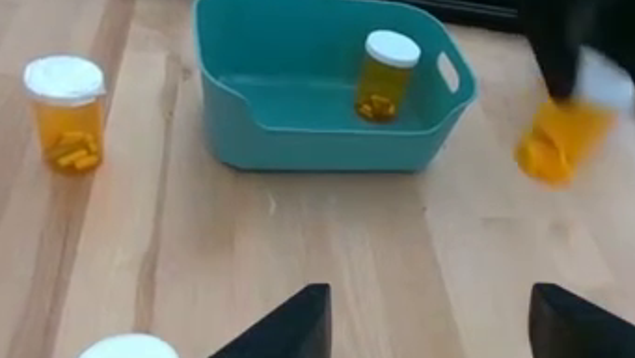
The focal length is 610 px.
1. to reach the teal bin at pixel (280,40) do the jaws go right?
no
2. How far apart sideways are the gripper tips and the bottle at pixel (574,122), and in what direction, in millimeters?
Close to 98 mm to the right.
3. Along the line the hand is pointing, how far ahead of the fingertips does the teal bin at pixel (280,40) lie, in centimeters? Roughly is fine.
About 42 cm, forward only.
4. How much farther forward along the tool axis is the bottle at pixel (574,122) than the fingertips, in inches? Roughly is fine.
9 in or so.
